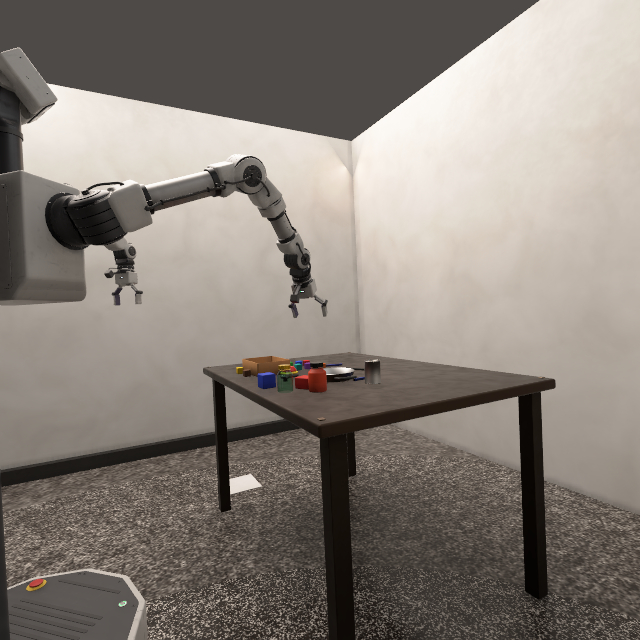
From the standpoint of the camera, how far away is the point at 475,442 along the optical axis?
8.644 feet

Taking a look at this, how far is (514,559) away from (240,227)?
278.4 cm

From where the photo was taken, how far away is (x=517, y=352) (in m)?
2.329

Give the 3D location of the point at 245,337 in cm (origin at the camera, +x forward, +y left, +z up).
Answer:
(326.7, 61.4, -14.4)

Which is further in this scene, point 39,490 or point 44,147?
point 44,147

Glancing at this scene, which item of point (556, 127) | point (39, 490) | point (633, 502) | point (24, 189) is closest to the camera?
point (24, 189)

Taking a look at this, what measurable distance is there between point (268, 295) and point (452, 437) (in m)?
1.810

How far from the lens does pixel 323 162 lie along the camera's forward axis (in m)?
3.614

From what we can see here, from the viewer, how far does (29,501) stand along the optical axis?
2.252 metres

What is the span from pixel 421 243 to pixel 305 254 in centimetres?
195.6

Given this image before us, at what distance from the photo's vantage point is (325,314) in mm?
1354

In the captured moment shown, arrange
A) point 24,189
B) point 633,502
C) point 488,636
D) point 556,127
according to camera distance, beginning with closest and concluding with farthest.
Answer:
1. point 24,189
2. point 488,636
3. point 633,502
4. point 556,127

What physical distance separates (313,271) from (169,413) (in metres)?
1.669

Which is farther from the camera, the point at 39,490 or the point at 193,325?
the point at 193,325

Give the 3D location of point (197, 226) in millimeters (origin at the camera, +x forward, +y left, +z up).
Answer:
(3091, 954, 728)

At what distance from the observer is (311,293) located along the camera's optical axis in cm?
130.6

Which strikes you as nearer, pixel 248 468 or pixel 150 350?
pixel 248 468

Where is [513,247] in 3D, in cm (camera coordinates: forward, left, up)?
(231.7, -113.0, 42.3)

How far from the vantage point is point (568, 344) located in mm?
2066

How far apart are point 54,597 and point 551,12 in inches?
125.70

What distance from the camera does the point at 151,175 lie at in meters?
2.937

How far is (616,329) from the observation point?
186.7 cm

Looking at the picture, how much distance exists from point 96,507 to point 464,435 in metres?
2.280
